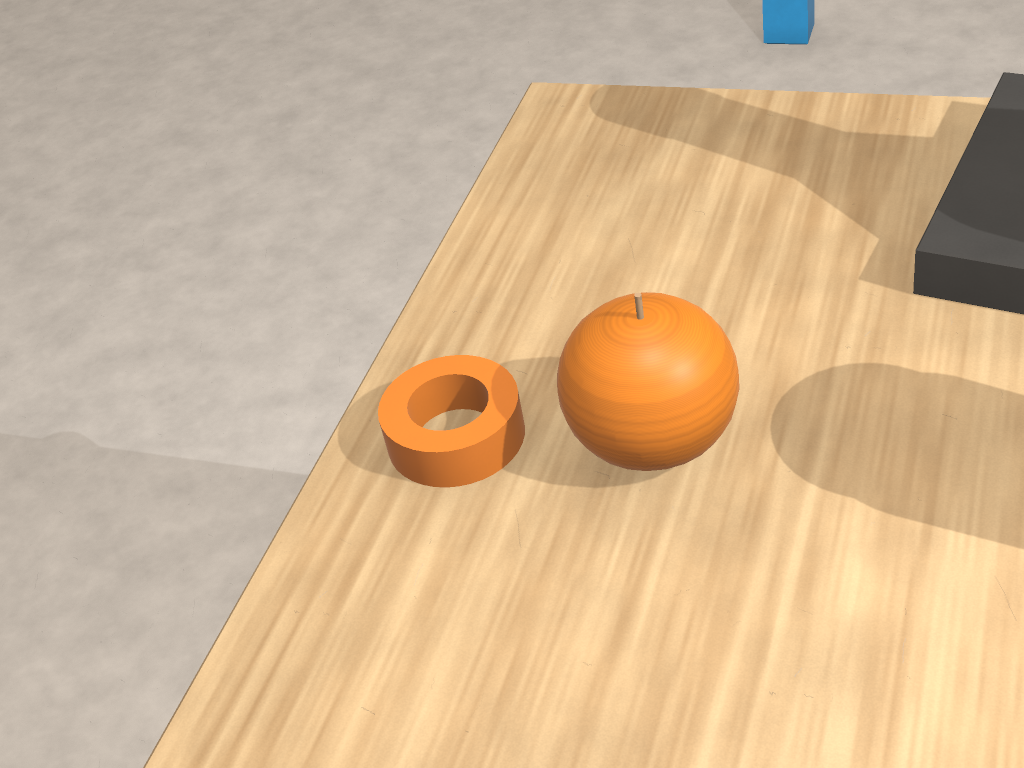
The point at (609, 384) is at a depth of 19.3 inches.
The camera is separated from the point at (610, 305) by 20.1 inches.
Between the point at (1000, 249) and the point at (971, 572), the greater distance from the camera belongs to the point at (1000, 249).
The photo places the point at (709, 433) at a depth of 19.7 inches.
